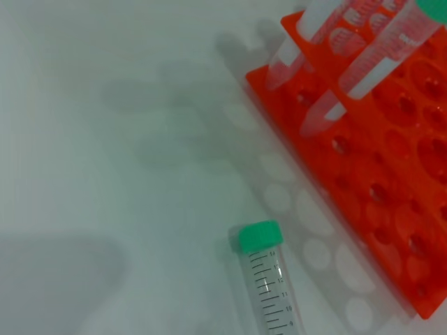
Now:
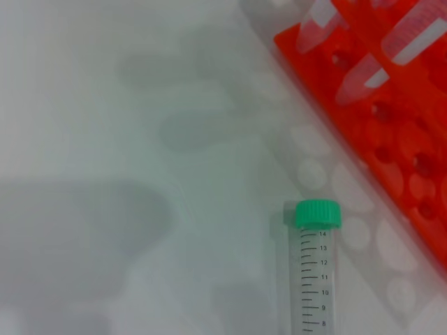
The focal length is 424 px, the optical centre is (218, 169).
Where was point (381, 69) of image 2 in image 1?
[338, 102]
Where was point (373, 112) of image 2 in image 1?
[333, 146]
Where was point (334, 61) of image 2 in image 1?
[299, 100]
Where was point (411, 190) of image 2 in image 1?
[367, 216]
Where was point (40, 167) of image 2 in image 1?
[21, 176]
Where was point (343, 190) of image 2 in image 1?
[306, 214]
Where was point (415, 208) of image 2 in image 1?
[371, 233]
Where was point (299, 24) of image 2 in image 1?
[268, 64]
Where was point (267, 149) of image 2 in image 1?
[236, 172]
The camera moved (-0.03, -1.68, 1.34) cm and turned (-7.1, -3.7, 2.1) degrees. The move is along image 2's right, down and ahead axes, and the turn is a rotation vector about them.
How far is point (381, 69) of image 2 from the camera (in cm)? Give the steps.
Match in image 1: (338, 102)
Lens distortion: small
With the camera's turn undone = (338, 102) rotated by (7.1, 3.7, -2.1) degrees = (368, 40)
Disparity in y = 40 − 69 = -29 px
Pixels from centre = 40 − 169 = -129 px
Depth = (focal length × move down − pixels from centre × move ahead) / disparity = (424 × (-1.68) − (-129) × 1.34) / (-29) = (-712.32 − (-172.86)) / (-29) = -539.46 / (-29) = 18.6 cm
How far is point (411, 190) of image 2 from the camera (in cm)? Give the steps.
Match in image 1: (367, 216)
Lens distortion: small
With the camera's turn undone = (367, 216) rotated by (7.1, 3.7, -2.1) degrees = (398, 158)
Disparity in y = 158 − 190 = -32 px
Pixels from centre = 158 − 169 = -11 px
Depth = (focal length × move down − pixels from centre × move ahead) / disparity = (424 × (-1.68) − (-11) × 1.34) / (-32) = (-712.32 − (-14.74)) / (-32) = -697.58 / (-32) = 21.8 cm
